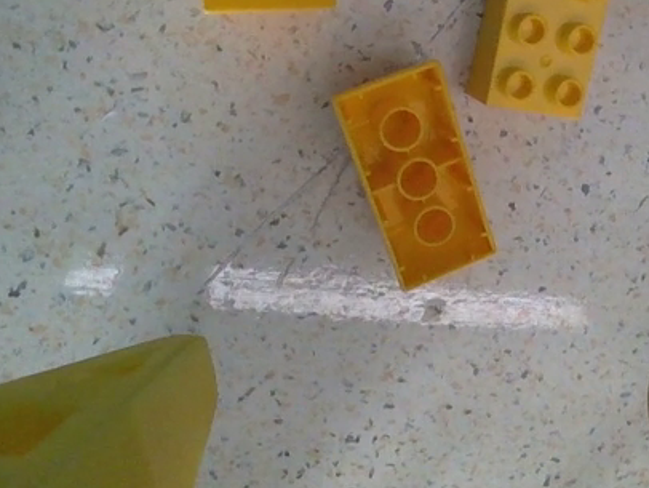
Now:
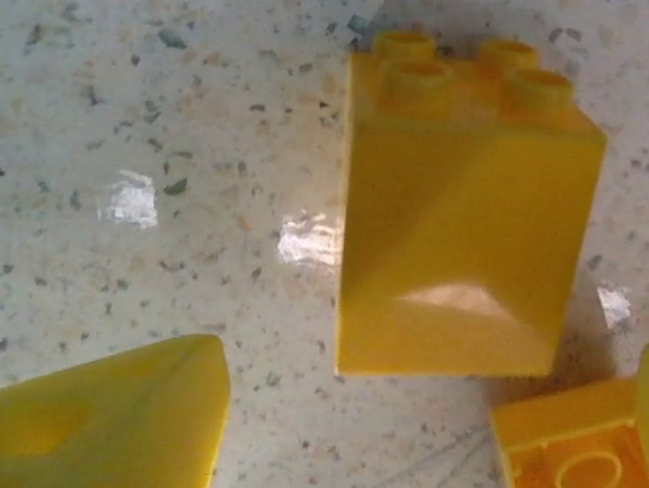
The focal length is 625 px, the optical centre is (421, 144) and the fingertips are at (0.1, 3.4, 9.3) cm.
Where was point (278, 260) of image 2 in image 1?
[176, 17]
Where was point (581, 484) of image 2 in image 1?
[398, 138]
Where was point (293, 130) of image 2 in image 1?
out of view
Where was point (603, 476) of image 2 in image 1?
[412, 130]
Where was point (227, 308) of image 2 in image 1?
[147, 57]
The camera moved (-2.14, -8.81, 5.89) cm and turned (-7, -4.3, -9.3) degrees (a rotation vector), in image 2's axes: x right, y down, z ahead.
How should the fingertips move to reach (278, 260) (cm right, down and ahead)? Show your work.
Match in image 1: (176, 17)
Lens distortion: small
With the camera's turn undone = (176, 17) rotated by (7, 4.3, 9.3) degrees = (251, -96)
Disparity in y = -96 - 260 = -356 px
Pixels from centre = -96 - 144 = -240 px
Depth = (focal length * move down - pixels from centre * move ahead) / disparity = (625 * (-8.81) - (-240) * 5.89) / (-356) = (-5506.25 - (-1413.6)) / (-356) = -4092.65 / (-356) = 11.5 cm
Right of the camera = (x - centre x) * depth / focal length = (278 - 421) * 11.5 / 625 = -2.6 cm
Down from the camera = (y - centre y) * depth / focal length = (260 - 144) * 11.5 / 625 = 2.1 cm
From the fingertips = (right, down, depth) - fingertips = (-2.6, 2.1, 11.5) - (0.1, 3.4, 9.3) = (-2.7, -1.3, 2.2) cm
Is that point where the fingertips would close? no
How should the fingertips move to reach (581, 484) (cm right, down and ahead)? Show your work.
Match in image 1: (398, 138)
Lens distortion: small
With the camera's turn undone = (398, 138) rotated by (7, 4.3, 9.3) degrees = (452, 62)
Disparity in y = 62 - 484 = -422 px
Pixels from centre = 62 - 144 = -82 px
Depth = (focal length * move down - pixels from centre * move ahead) / disparity = (625 * (-8.81) - (-82) * 5.89) / (-422) = (-5506.25 - (-482.98)) / (-422) = -5023.27 / (-422) = 11.9 cm
Right of the camera = (x - centre x) * depth / focal length = (581 - 421) * 11.9 / 625 = 3.0 cm
Down from the camera = (y - centre y) * depth / focal length = (484 - 144) * 11.9 / 625 = 6.5 cm
From the fingertips = (right, down, depth) - fingertips = (3.0, 6.5, 11.9) - (0.1, 3.4, 9.3) = (2.9, 3.1, 2.6) cm
Is that point where the fingertips would close? no
